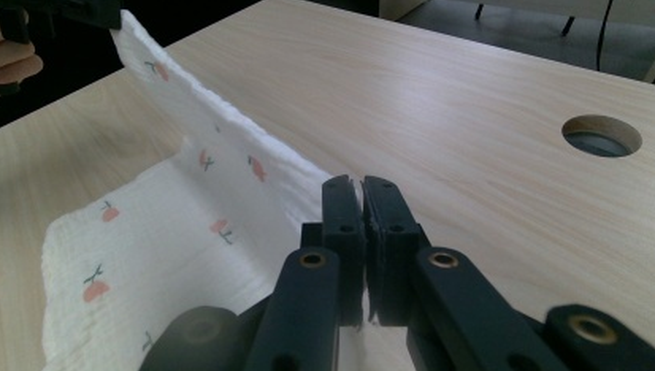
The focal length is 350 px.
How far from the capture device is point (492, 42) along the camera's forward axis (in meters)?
1.593

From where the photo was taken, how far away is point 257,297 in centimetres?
22.0

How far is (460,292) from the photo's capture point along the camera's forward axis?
0.198 ft

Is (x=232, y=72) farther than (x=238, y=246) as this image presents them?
Yes

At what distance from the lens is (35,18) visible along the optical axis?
262 millimetres

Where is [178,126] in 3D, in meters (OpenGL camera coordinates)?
(-0.163, 0.065, -0.376)

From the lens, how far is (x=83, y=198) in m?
0.321

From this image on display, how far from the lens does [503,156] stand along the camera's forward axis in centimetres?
26.5

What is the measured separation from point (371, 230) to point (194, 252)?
0.205m

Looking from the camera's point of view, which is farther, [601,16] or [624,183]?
[601,16]

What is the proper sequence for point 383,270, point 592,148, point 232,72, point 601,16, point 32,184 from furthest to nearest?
point 601,16, point 232,72, point 32,184, point 592,148, point 383,270

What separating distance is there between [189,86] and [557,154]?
0.869 feet

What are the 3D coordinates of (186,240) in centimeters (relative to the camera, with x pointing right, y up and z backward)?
(-10.8, -4.2, -26.3)

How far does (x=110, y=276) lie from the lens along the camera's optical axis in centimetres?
25.3

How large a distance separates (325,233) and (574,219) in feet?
0.695

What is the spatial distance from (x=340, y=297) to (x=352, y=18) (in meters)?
0.494

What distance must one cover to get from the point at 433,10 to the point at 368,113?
6.299 ft

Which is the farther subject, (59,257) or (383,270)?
(59,257)

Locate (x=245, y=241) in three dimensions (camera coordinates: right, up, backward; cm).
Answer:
(-6.0, -4.1, -25.1)

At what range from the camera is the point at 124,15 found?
25.0 cm

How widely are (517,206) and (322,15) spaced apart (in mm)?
413

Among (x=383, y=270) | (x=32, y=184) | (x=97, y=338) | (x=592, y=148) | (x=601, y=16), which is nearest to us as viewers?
(x=383, y=270)

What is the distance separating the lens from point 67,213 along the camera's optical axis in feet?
1.022
